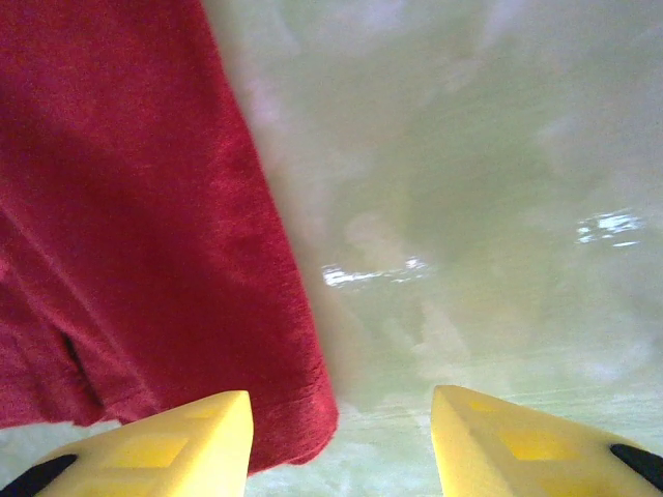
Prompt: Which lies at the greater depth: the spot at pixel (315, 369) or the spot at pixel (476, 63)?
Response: The spot at pixel (315, 369)

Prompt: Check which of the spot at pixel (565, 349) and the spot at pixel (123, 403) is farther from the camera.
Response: The spot at pixel (123, 403)

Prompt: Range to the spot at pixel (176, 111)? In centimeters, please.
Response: 11.2 cm

